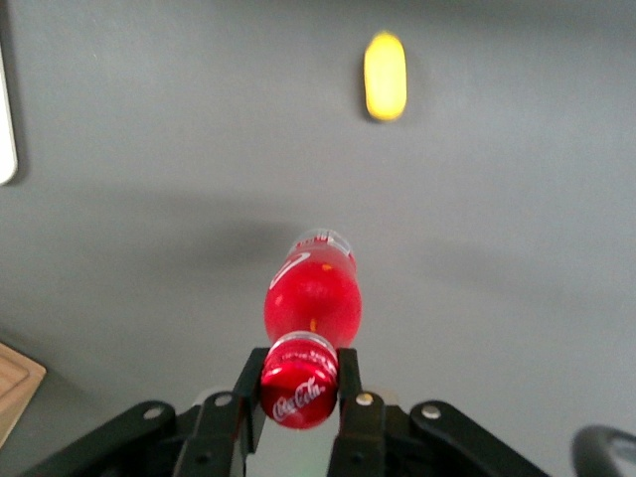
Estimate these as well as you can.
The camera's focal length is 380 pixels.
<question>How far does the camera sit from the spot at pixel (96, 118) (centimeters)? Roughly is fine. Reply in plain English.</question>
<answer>45 cm, roughly.</answer>
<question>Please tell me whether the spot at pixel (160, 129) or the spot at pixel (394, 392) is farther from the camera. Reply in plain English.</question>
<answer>The spot at pixel (394, 392) is the farther one.</answer>
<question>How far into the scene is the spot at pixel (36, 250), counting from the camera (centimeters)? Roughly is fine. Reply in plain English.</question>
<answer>Looks like 51 cm.</answer>
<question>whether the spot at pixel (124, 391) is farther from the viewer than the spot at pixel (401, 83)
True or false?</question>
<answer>true</answer>
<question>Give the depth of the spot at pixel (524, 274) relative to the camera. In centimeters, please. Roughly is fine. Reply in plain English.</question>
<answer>Depth: 50 cm.</answer>
